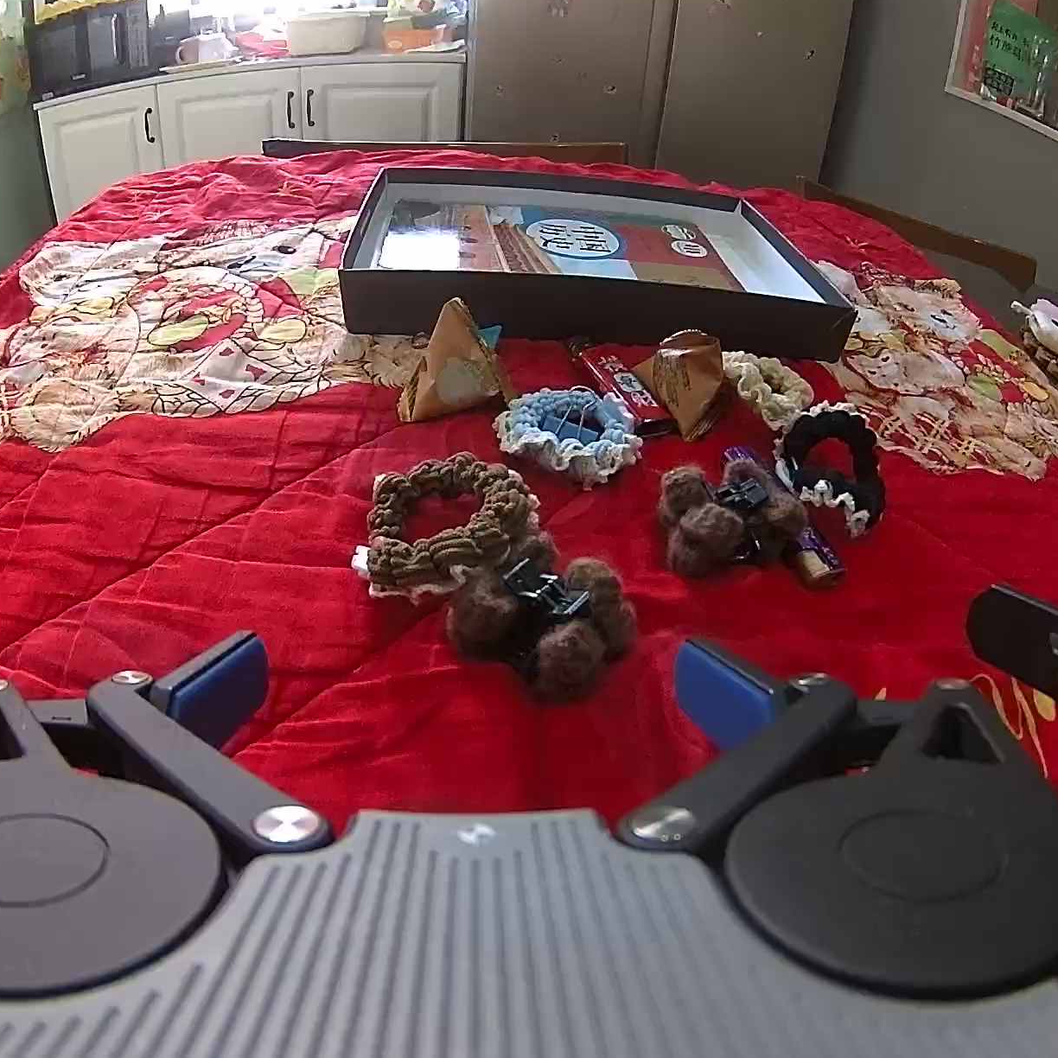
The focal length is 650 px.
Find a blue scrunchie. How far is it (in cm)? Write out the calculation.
Pixel: (568, 436)
Endpoints: (509, 403), (639, 458)
Span in pixels = √((639 − 509)² + (458 − 403)²) = 141 px
Actual span ≈ 6.6 cm
Depth = focal length × actual span ÷ span in pixels = 650 × 6.6 ÷ 141 = 30.4 cm
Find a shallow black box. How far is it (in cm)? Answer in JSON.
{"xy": [589, 315], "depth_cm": 35.5}
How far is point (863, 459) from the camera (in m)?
0.271
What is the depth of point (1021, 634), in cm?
11.0
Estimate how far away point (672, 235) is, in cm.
49.3
